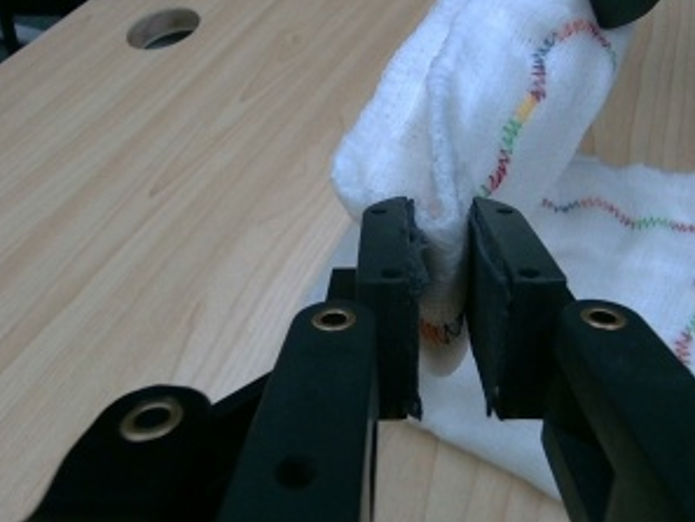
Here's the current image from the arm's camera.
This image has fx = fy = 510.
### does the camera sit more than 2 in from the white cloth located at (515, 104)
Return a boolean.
True

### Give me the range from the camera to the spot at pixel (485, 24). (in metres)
Close to 0.116 m.

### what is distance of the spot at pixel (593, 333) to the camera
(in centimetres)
Around 6.7 cm.

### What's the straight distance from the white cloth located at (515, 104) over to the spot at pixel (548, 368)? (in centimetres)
roughly 6.3 cm

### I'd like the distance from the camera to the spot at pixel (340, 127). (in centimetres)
It's roughly 26.3 cm from the lens.

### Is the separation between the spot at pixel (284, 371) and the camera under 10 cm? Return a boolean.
True

